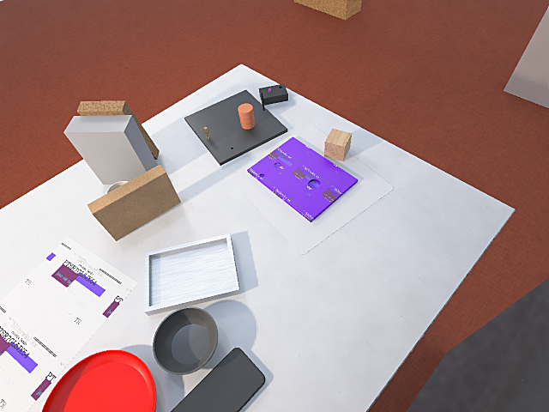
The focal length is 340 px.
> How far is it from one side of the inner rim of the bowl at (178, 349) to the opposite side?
About 0.100 m.
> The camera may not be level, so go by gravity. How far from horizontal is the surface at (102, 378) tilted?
About 0°.
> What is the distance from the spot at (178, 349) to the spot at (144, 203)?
About 0.293 m.
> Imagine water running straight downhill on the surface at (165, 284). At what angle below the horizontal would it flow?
About 0°.
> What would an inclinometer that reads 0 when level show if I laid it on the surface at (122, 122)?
About 1°.
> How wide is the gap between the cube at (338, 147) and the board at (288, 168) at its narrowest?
About 0.008 m.
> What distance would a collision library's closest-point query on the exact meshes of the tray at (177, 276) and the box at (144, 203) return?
About 0.079 m.
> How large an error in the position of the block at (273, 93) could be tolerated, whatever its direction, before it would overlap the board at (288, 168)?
About 0.152 m.
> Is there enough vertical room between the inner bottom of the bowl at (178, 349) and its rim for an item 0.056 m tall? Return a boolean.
False
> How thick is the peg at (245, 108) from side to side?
About 0.036 m.
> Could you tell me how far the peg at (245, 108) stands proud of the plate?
About 0.051 m.
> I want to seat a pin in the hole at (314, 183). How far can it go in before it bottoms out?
About 0.007 m.
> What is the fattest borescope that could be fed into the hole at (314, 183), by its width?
About 0.027 m.
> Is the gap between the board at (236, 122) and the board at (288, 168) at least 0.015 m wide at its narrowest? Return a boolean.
True
